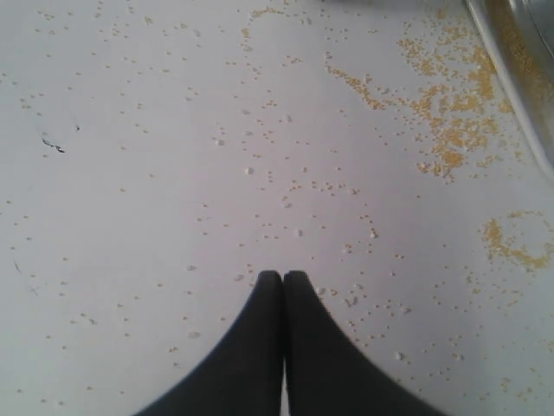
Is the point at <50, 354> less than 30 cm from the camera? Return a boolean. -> true
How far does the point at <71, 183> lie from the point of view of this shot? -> I'd say 24.6 cm.
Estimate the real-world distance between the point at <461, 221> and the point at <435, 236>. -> The distance is about 2.2 cm.
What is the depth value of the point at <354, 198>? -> Around 27.6 cm.
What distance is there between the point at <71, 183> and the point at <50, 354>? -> About 9.3 cm.
